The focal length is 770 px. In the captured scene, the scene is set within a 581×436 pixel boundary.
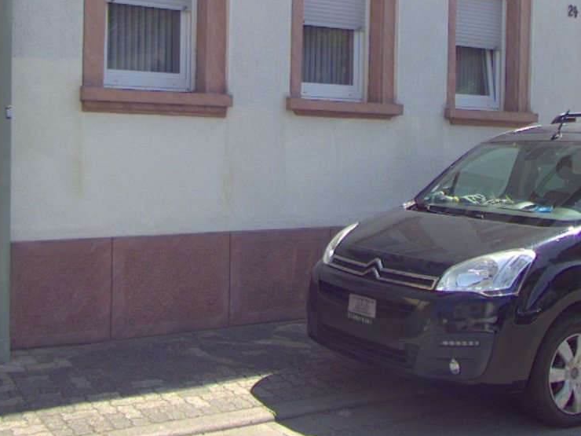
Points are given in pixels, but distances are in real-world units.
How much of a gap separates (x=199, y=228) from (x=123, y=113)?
1.11 metres

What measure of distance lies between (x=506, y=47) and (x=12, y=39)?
17.7 feet

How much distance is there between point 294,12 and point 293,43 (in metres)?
0.26

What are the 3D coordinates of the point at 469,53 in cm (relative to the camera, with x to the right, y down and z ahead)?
(199, -179, 882)

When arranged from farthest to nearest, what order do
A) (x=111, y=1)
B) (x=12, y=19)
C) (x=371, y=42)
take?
(x=371, y=42)
(x=111, y=1)
(x=12, y=19)

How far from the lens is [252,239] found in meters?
6.66

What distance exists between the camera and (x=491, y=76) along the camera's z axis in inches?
338

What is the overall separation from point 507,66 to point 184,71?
383 cm

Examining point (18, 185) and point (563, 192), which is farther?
point (563, 192)

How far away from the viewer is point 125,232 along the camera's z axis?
5959 millimetres

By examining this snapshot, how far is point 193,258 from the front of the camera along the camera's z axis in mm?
6298

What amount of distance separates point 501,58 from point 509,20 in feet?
1.28

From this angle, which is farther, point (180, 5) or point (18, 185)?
point (180, 5)

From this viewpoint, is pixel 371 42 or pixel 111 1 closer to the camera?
pixel 111 1

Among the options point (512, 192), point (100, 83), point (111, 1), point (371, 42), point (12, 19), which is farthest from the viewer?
point (371, 42)

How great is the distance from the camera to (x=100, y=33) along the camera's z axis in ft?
20.1

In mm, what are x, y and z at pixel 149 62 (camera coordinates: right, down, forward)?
(-1221, -1285, 6499)

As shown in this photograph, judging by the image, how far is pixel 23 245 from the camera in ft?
18.1

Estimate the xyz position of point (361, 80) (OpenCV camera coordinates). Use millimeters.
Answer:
(679, -1283, 7531)

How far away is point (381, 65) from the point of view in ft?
24.4

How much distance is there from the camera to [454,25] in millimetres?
8226

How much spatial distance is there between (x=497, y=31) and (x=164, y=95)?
4.25 metres

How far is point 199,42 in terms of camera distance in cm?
628
